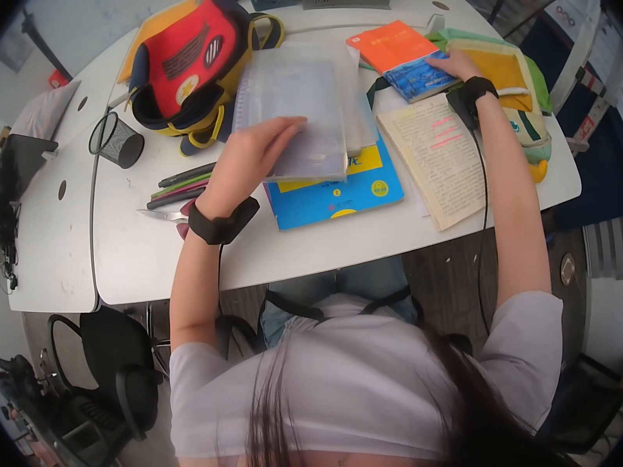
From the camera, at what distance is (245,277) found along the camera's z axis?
33.1 centimetres

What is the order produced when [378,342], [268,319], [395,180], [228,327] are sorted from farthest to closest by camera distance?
[268,319]
[228,327]
[395,180]
[378,342]

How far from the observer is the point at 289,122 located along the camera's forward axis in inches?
9.50

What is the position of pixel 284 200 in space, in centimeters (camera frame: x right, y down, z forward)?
(-3.8, -4.6, 32.8)

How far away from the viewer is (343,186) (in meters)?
0.324

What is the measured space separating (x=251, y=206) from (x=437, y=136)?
311 millimetres

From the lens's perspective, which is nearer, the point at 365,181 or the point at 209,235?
the point at 209,235

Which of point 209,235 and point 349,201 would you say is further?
point 349,201

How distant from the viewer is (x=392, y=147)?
341mm

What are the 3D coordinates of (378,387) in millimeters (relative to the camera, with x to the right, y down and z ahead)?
(55, 127, 163)

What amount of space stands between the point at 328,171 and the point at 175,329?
0.973 ft

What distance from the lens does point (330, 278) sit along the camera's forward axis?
589 mm

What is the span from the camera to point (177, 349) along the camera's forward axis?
0.246 meters

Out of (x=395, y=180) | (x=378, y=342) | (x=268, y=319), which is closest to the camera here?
(x=378, y=342)

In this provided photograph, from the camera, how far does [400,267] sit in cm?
53.8

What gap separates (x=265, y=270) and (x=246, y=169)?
152 mm

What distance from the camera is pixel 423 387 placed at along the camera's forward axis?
0.491ft

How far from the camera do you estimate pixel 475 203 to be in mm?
314

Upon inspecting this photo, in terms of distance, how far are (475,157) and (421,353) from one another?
0.322m

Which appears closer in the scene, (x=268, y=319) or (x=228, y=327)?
(x=228, y=327)

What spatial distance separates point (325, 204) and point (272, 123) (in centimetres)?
13.4

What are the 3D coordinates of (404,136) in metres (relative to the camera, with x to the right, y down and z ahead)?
(0.145, -0.152, 0.336)

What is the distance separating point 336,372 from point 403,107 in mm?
391
